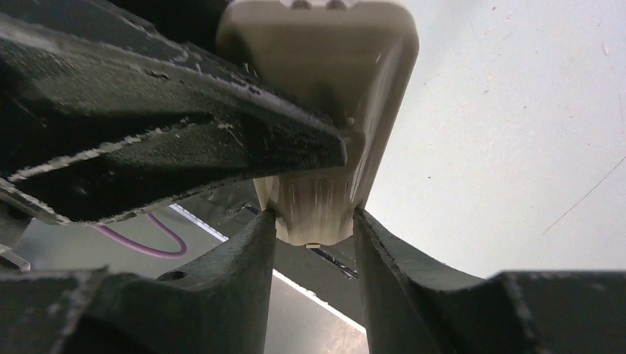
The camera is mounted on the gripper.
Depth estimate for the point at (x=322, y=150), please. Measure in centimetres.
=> Approx. 8.2 cm
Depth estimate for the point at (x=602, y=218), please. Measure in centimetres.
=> Approx. 28.3 cm
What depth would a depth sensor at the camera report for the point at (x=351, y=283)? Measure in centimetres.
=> Approx. 38.2 cm
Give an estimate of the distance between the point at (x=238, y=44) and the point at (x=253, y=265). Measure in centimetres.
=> Approx. 5.7 cm
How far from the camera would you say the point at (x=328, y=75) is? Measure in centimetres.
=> Approx. 7.7 cm
